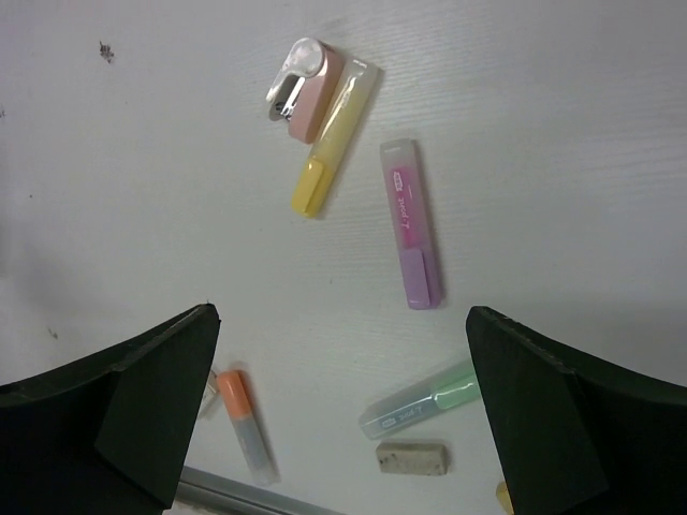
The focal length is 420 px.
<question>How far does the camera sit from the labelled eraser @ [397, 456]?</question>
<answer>~32.9 centimetres</answer>
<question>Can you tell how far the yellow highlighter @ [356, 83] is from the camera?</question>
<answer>~28.2 centimetres</answer>
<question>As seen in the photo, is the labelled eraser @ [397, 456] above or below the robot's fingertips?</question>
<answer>below</answer>
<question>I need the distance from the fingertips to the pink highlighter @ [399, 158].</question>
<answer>~16.2 centimetres</answer>
